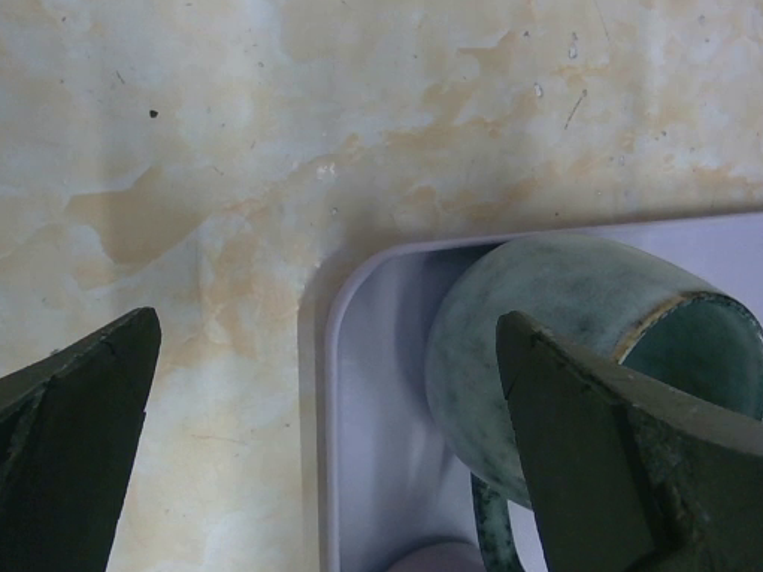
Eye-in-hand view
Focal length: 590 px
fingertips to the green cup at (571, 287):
0.076 meters
